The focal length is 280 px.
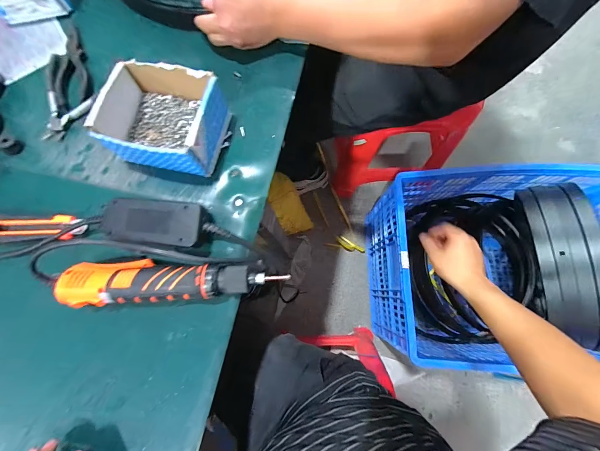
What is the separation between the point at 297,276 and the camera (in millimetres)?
1062

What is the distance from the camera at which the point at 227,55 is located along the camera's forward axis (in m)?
0.424

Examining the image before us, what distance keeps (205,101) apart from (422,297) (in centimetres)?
93.7

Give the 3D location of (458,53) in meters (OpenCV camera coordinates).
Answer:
(0.192, -0.208, 0.343)

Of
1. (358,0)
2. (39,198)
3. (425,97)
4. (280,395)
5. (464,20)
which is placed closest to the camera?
(464,20)

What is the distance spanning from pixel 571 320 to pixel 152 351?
2.751ft

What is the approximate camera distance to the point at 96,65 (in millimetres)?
421

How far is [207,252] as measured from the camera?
1.196ft

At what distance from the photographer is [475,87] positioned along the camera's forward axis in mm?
513

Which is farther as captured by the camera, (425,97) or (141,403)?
(425,97)

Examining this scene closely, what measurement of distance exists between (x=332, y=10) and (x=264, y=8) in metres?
0.088

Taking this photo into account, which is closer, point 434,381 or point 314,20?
point 314,20

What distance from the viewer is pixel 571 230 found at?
0.636 meters

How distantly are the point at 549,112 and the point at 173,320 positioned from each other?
62.37 inches

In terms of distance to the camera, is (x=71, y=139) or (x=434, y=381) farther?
(x=434, y=381)

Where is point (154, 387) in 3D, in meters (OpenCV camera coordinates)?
(-0.172, 0.192, 0.336)

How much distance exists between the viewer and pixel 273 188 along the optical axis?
2.762ft

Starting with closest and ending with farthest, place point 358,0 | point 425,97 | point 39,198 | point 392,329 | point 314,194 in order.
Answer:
point 358,0 < point 39,198 < point 425,97 < point 392,329 < point 314,194

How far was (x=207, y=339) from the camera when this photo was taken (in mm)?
348

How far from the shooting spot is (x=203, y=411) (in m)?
0.326

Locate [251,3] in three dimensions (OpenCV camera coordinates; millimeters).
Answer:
(-61, -281, 359)

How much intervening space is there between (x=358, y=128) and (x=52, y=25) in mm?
565

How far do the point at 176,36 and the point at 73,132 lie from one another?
215 millimetres
